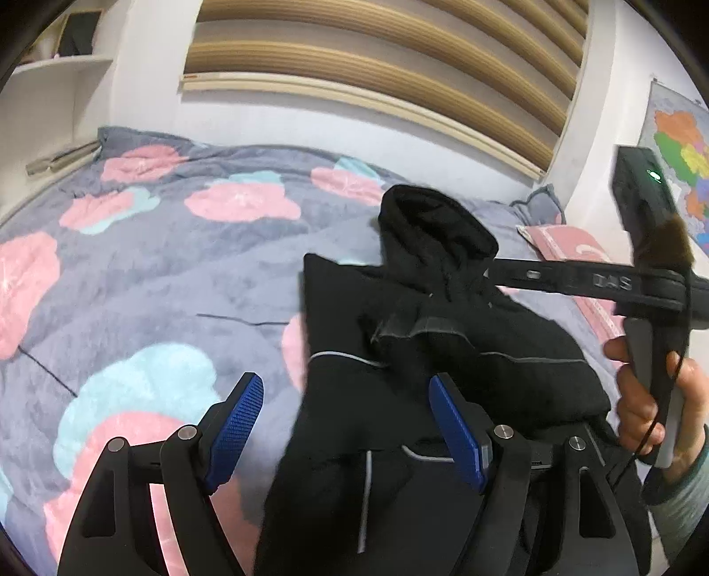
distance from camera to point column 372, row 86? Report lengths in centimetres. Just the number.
64.2
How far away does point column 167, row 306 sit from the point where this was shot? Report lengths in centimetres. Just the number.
27.3
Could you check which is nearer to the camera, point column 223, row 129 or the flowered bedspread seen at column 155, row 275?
flowered bedspread seen at column 155, row 275
